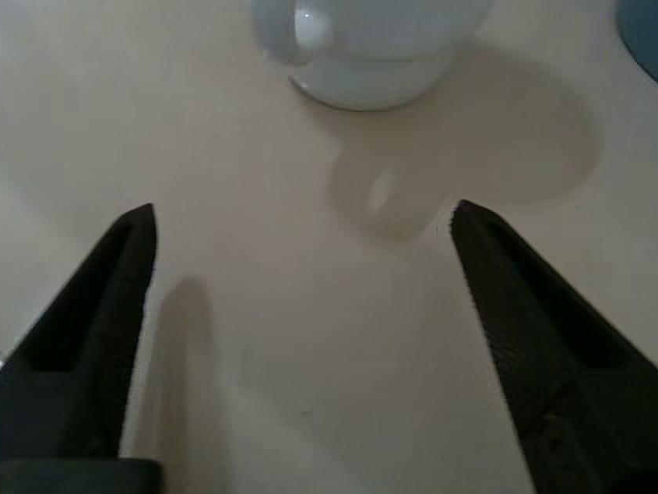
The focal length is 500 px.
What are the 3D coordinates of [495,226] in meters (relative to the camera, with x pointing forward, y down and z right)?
(0.115, -0.005, 0.036)

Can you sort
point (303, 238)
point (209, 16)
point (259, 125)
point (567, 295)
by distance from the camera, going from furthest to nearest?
point (209, 16)
point (259, 125)
point (303, 238)
point (567, 295)

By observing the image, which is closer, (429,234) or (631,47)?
(429,234)

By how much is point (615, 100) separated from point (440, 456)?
0.470 ft

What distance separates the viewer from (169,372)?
0.417ft

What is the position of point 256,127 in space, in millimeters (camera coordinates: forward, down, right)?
(178, -43, -26)

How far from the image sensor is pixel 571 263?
0.152 m

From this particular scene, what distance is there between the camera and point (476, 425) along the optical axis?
12.5cm

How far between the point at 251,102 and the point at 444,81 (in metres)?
0.072

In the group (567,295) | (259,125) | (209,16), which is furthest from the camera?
(209,16)

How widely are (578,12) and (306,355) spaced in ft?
0.614

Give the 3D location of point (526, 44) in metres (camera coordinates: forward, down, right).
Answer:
(0.208, -0.080, 0.076)

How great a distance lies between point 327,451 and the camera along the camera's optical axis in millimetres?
119

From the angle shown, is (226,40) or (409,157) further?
(226,40)

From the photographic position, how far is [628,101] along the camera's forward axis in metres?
0.190

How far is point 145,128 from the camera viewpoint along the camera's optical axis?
17.5 centimetres

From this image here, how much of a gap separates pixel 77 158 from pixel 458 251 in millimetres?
129

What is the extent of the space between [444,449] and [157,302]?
0.083m

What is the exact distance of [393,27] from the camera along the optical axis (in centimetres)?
13.6

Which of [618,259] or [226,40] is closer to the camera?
[618,259]

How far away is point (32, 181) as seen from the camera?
0.159 m

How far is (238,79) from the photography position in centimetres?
19.2

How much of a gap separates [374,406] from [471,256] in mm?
43
